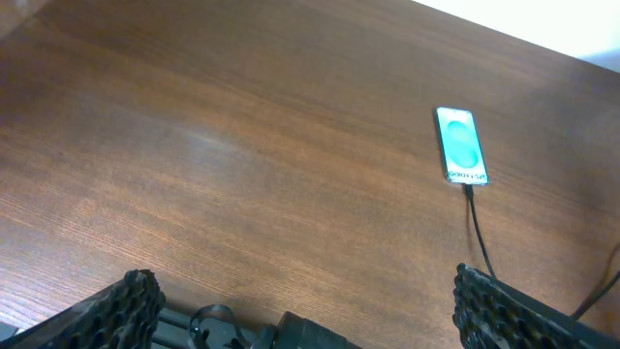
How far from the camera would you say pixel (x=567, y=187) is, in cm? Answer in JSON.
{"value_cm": 53.4}
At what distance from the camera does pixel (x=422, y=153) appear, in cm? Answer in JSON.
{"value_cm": 51.3}
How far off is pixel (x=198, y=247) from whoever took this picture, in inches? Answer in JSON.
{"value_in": 15.2}
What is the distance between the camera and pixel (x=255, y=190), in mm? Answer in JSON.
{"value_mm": 433}
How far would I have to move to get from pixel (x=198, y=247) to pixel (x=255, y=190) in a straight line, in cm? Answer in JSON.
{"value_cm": 10.4}
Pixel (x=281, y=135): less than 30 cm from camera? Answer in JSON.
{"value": false}
